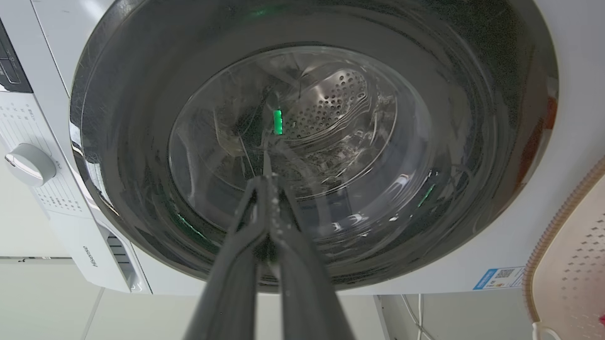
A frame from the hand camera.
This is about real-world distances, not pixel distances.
distance between point (x=547, y=21) and point (x=175, y=188) ... 41.8 centimeters.
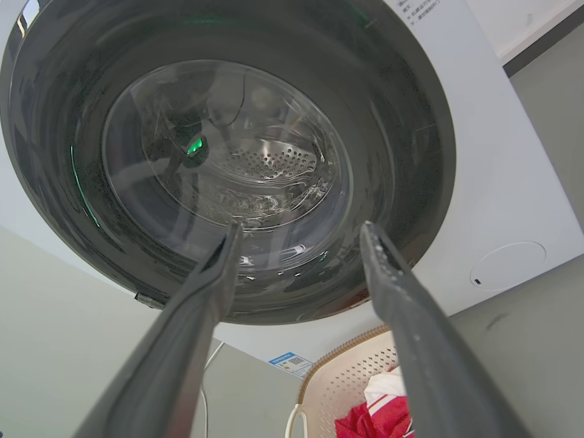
distance between point (x=126, y=22) and point (x=317, y=225) ... 30.3 centimeters.
